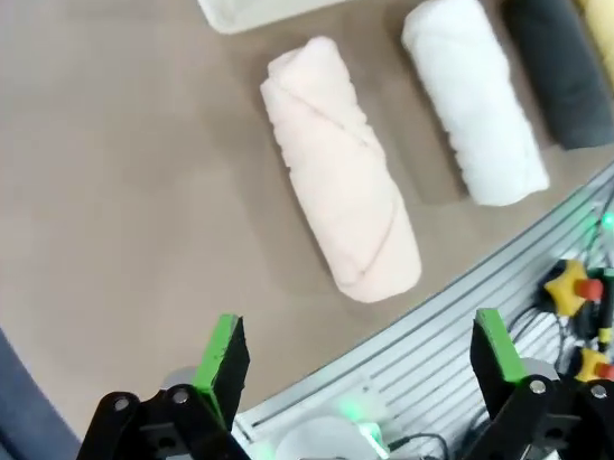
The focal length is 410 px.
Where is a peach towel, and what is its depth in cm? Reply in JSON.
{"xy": [340, 168], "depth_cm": 30.6}
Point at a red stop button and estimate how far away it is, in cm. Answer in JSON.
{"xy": [573, 288], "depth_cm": 63.6}
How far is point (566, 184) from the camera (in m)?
0.497
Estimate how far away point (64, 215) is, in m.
0.282
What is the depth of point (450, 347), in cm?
61.6
